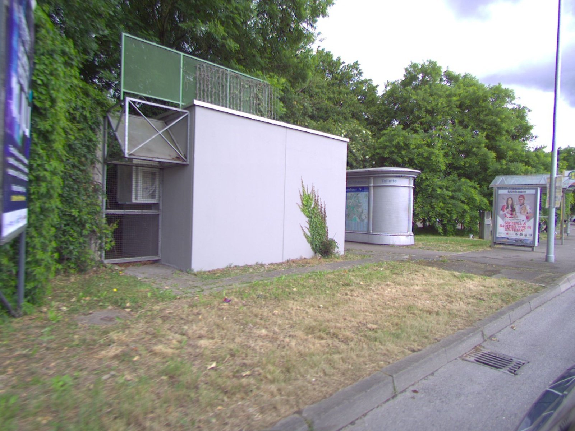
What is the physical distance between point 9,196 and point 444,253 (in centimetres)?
1108

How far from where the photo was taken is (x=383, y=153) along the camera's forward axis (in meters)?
20.9

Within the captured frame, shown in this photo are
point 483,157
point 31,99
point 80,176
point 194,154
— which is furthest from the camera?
point 483,157

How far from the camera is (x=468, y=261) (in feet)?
31.8

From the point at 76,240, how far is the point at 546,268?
33.4ft

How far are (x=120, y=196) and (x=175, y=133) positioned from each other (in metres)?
1.79

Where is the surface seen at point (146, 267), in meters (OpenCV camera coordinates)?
(-3.10, 1.09, 7.68)

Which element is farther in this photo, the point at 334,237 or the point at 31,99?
the point at 334,237

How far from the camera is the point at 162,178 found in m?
8.29

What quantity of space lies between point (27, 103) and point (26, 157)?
0.56 metres

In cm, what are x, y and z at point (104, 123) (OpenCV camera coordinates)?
(-390, -188, 738)

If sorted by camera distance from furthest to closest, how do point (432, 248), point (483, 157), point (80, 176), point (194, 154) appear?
point (483, 157) → point (432, 248) → point (194, 154) → point (80, 176)

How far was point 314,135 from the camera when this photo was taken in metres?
9.80

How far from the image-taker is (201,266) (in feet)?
24.5

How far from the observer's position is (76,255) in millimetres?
6249

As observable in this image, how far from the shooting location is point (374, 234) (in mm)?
14091

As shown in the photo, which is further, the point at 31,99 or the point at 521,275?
the point at 521,275

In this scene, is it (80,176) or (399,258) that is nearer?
(80,176)

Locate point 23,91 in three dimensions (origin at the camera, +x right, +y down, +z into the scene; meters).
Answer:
(-2.50, -1.13, 3.26)

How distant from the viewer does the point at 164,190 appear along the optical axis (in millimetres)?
8265

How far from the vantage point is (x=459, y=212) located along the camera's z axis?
19338 mm

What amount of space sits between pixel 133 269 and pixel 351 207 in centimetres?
977

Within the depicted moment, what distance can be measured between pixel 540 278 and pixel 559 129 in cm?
491
